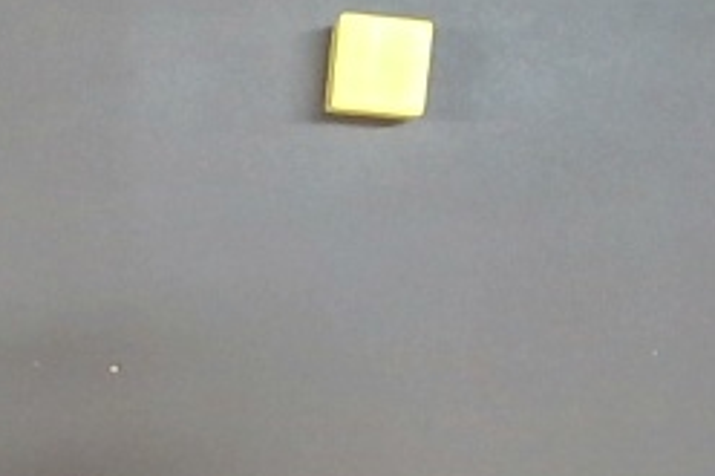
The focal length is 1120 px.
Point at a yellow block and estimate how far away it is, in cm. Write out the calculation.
Location: (379, 50)
Opposite edges: (374, 115), (383, 15)
Apparent span = √((383 - 374)² + (115 - 15)²) = 100 px
Actual span ≈ 5.2 cm
Distance = focal length × actual span / apparent span = 1120 × 5.2 / 100 = 58.2 cm
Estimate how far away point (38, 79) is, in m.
0.63
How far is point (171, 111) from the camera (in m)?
0.63
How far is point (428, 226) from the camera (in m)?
0.64
